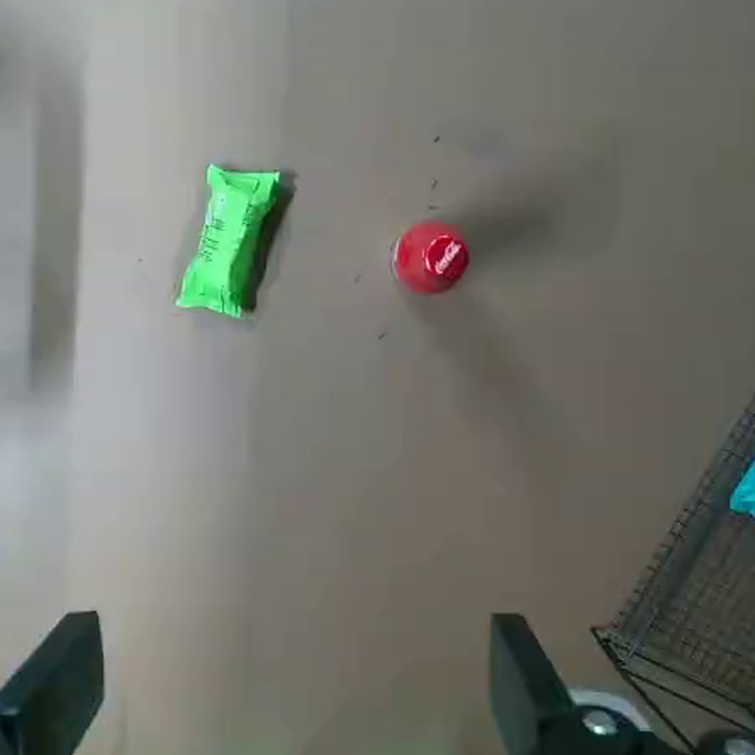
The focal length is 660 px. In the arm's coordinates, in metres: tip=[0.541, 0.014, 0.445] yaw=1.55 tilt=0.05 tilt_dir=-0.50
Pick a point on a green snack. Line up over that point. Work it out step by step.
Green snack: pixel (228, 238)
Going straight down, the gripper lands at: (340, 371)
Gap right in the image ≈ -0.089 m
Gap up in the image ≈ 0.115 m
Image right, in the arm's axes = (cos(yaw), sin(yaw)) = (cos(1.55), sin(1.55)) = (0.021, 1.000)
Image up, in the arm's axes = (-sin(yaw), cos(yaw)) = (-1.000, 0.021)
Move = gap right · image right + gap up · image up = -0.089 · (0.021, 1.000) + 0.115 · (-1.000, 0.021) = (-0.117, -0.087) m
Target = tip + move = (0.541, 0.014) + (-0.117, -0.087) = (0.424, -0.073) m
Distance to move = √((-0.117)² + (-0.087)²) = 0.146 m
Lined up to begin with (within 0.02 m)? 0.146 ≥ 0.02, so no
